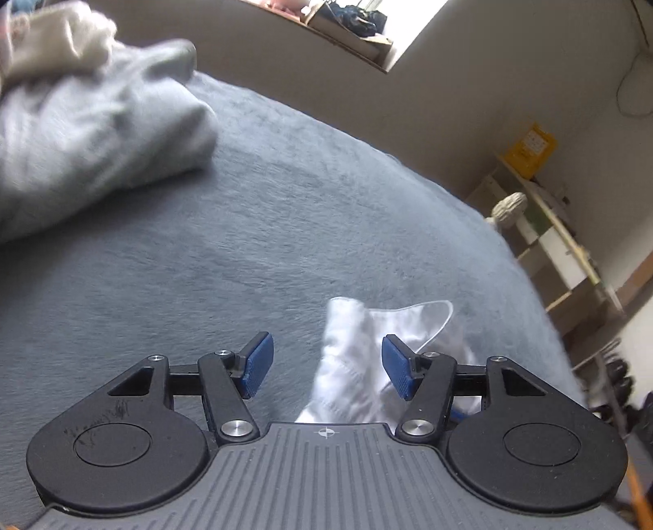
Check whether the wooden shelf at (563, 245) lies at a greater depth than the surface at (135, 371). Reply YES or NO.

YES.

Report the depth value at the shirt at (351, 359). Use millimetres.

I'd estimate 168 millimetres.

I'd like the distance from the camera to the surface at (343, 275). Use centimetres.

Maybe 26.1 centimetres.

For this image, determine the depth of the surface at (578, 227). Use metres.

It's 1.212 metres away.

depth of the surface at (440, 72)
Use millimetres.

Somewhere near 1011 millimetres.

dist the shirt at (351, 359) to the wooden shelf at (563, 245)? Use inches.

Straight line: 49.0 inches.

